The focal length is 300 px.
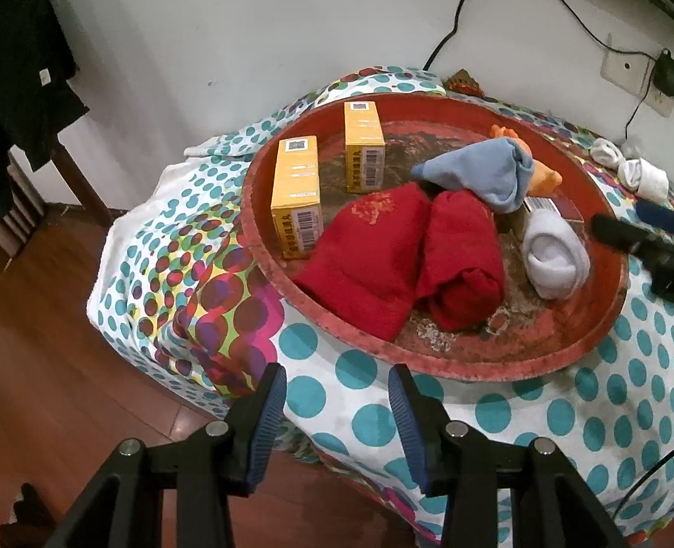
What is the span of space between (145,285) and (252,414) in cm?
36.4

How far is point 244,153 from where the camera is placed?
21.32 inches

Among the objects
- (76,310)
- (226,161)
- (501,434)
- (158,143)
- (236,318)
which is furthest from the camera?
(76,310)

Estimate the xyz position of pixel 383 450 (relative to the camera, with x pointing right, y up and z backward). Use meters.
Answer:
(0.026, -0.095, -0.143)

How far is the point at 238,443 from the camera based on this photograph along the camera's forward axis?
70 mm

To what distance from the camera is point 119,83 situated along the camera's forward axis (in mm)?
547

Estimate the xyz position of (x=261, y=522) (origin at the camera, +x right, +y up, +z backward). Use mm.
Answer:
(-199, -648, -580)

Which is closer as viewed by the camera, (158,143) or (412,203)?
(412,203)

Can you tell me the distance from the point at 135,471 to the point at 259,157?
9.29 inches

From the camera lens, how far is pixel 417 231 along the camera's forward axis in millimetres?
170

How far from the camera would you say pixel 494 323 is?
0.581 ft

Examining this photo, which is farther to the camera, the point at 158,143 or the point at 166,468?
the point at 158,143

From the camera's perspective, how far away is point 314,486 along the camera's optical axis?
2.076 feet

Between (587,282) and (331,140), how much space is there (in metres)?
0.284

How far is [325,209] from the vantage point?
0.804 ft

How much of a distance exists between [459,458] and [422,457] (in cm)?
1.0

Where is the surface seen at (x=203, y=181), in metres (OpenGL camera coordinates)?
(-0.260, 0.183, -0.534)

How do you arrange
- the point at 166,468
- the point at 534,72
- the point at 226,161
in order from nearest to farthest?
1. the point at 166,468
2. the point at 534,72
3. the point at 226,161

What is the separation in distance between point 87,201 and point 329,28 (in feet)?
2.738

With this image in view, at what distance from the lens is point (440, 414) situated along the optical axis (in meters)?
0.081

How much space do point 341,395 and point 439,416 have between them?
89 mm

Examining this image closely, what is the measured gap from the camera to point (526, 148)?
0.214m

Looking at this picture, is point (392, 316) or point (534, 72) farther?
point (534, 72)
